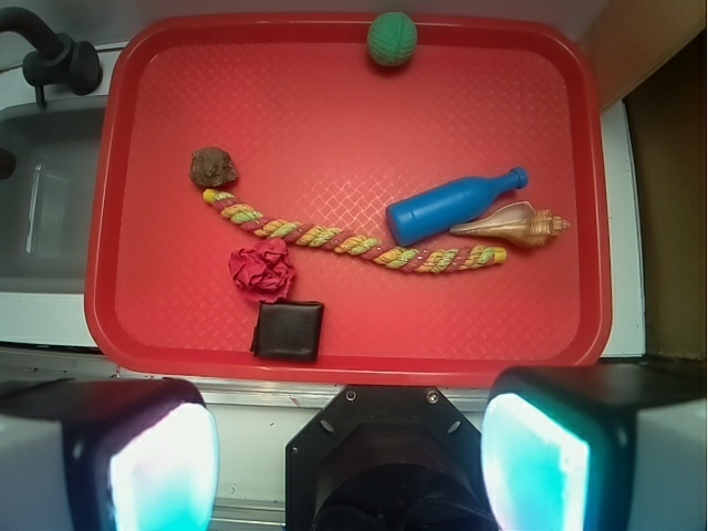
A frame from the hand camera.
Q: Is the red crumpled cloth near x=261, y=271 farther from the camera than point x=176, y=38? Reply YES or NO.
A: NO
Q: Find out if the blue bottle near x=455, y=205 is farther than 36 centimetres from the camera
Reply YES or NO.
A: NO
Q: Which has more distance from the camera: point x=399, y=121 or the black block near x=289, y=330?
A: point x=399, y=121
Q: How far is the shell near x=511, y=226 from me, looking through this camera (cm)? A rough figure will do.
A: 28 centimetres
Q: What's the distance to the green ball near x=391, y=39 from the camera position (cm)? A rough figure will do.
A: 29 centimetres
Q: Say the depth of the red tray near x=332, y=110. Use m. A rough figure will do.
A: 0.31 metres
